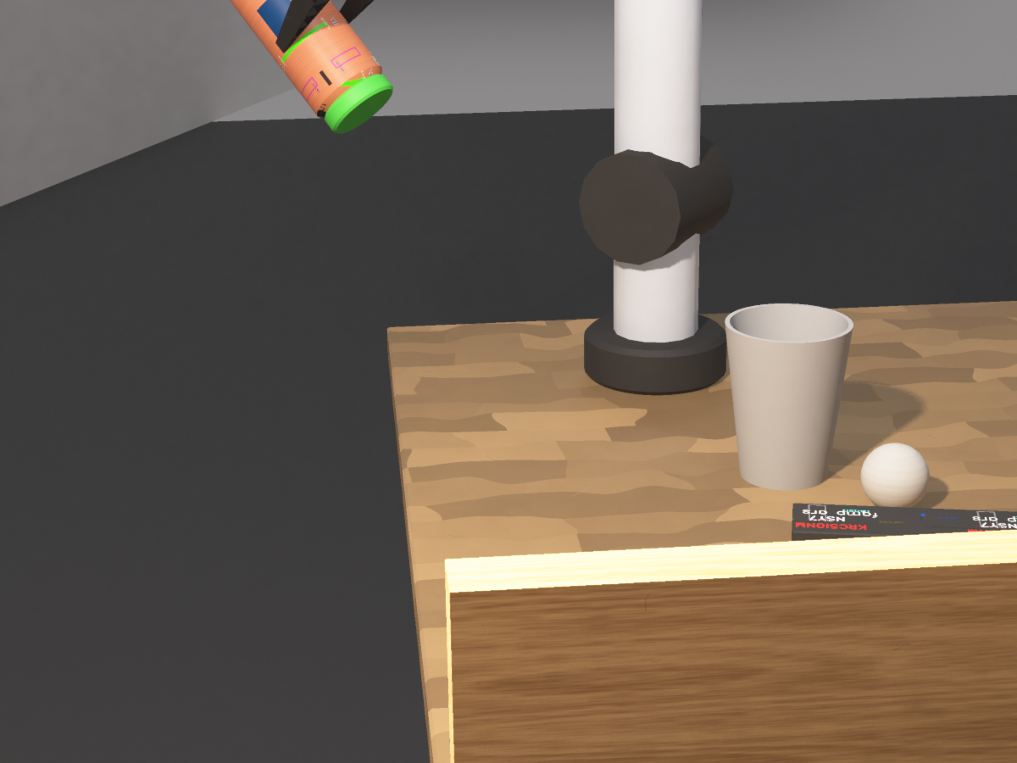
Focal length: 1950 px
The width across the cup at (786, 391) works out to 0.07 m.
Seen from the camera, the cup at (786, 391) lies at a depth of 1.24 m.
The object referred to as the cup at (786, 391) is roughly 0.13 m long.
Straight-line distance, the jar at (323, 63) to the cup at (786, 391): 0.50 m.
